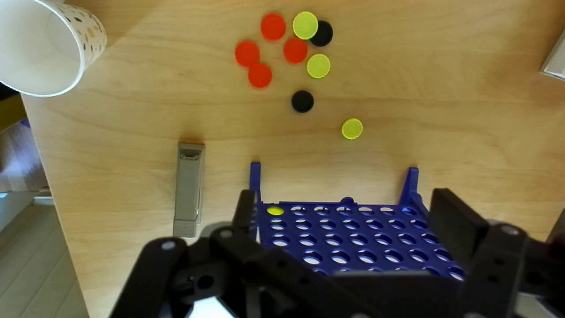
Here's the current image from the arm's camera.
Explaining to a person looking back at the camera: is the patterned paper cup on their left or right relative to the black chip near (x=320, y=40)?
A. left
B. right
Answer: B
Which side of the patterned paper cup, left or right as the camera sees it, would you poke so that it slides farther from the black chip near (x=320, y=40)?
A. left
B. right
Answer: B
